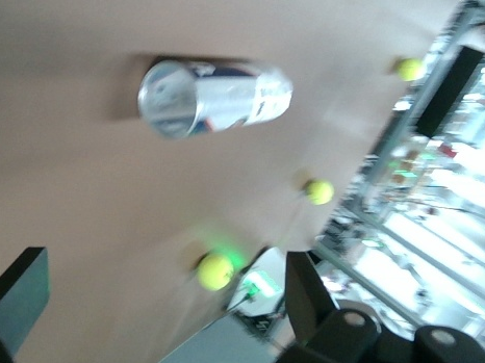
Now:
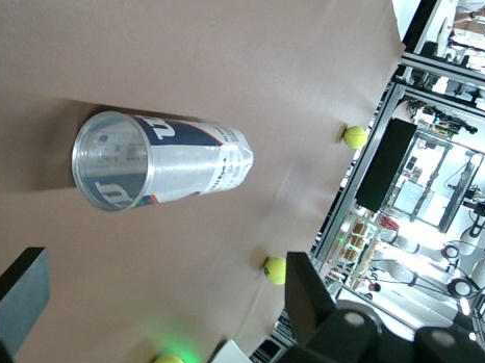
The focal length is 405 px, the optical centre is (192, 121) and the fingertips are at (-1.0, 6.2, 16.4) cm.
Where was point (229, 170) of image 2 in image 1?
[268, 105]
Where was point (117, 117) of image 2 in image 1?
[172, 65]
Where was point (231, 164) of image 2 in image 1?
[269, 100]
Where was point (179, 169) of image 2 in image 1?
[222, 106]
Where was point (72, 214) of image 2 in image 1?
[139, 141]
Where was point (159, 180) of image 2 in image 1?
[207, 115]
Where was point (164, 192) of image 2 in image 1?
[213, 123]
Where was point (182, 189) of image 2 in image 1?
[227, 121]
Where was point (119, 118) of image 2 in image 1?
[173, 65]
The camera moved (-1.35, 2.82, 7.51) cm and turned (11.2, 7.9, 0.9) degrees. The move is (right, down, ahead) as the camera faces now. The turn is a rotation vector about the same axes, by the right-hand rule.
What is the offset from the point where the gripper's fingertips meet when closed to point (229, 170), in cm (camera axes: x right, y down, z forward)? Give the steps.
Match in image 1: (268, 105)
Lens distortion: small
Without the rotation = (268, 105) rotated by (-11.2, -7.9, -0.9) degrees = (212, 184)
Parallax in x = 212 - 229 = -17 px
Pixels from centre = 212 - 192 = 20 px
Depth = (focal length * move right - pixels from centre * move ahead) / parallax = (405 * (-1.35) - 20 * 7.51) / (-17) = (-546.75 - 150.2) / (-17) = -696.95 / (-17) = 41.0 cm
Right of the camera = (x - centre x) * depth / focal length = (229 - 192) * 41.0 / 405 = 3.7 cm
Down from the camera = (y - centre y) * depth / focal length = (170 - 121) * 41.0 / 405 = 5.0 cm
From the fingertips = (right, down, depth) - fingertips = (3.7, 5.0, 41.0) - (-1.0, 6.2, 16.4) = (4.7, -1.2, 24.6) cm
Between the fingers? no
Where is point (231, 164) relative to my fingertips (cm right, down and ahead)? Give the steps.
Match in image 1: (269, 100)
Lens distortion: small, but there's too little parallax to triangulate reliably
Depth by eye ~ 41.2 cm
Right of the camera = (x - centre x) * depth / focal length = (231 - 192) * 41.2 / 405 = 4.0 cm
Down from the camera = (y - centre y) * depth / focal length = (164 - 121) * 41.2 / 405 = 4.4 cm
From the fingertips = (right, down, depth) - fingertips = (4.0, 4.4, 41.2) - (-1.0, 6.2, 16.4) = (5.0, -1.8, 24.8) cm
Between the fingers? no
